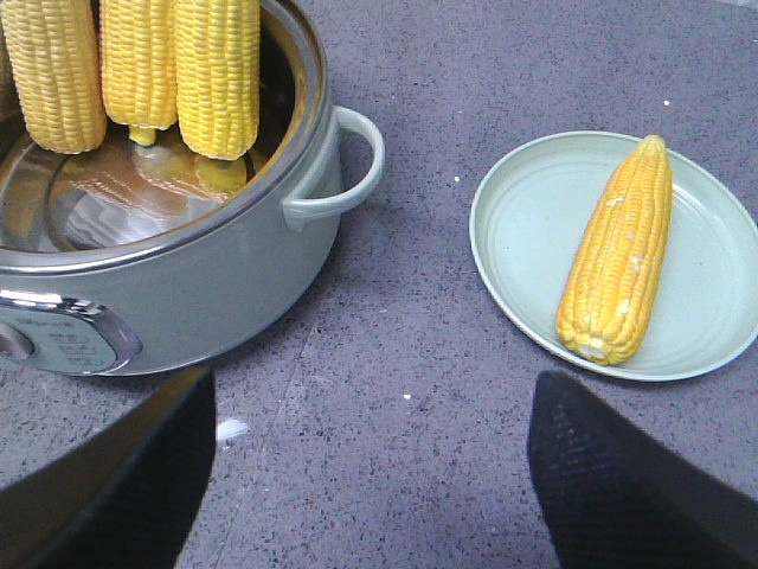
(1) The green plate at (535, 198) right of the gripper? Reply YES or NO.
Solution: YES
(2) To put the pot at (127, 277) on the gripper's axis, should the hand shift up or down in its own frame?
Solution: down
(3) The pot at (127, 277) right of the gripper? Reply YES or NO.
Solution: NO
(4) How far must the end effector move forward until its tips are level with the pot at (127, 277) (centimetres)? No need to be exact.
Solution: approx. 14 cm
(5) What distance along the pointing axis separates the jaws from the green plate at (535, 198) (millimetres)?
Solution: approx. 321 mm
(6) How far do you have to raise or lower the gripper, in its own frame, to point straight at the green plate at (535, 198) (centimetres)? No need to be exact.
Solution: 4 cm down
